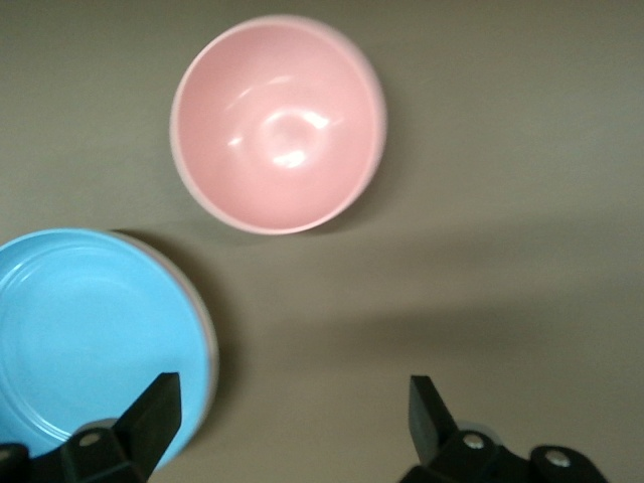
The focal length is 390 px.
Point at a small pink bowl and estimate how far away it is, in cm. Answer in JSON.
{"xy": [278, 122], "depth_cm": 29.2}
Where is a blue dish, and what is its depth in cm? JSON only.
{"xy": [91, 342], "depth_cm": 31.4}
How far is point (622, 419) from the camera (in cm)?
29.9
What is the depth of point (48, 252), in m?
0.298
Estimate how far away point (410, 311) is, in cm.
30.5
